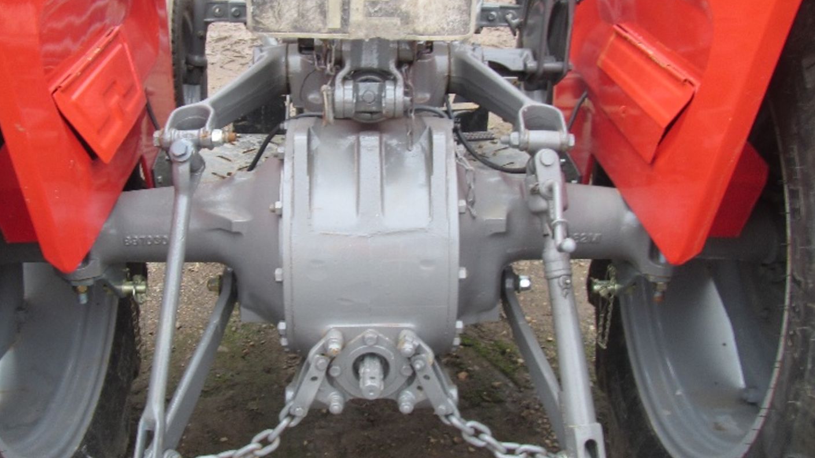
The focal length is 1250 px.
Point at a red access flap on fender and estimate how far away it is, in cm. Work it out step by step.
Position in the image: (641, 89)
Edge pixels: (620, 25), (655, 156)
Apparent size = √((655 − 620)² + (156 − 25)²) = 136 px
Actual size ≈ 17.3 cm
Distance from the camera = focal length × actual size ÷ apparent size = 1250 × 17.3 ÷ 136 = 159.0 cm
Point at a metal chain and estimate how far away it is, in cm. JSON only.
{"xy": [236, 454], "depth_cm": 149.3}
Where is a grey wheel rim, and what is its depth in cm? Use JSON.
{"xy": [708, 355], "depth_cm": 176.7}
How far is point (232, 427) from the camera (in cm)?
207.8
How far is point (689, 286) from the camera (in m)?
1.817
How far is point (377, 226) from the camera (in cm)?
152.7
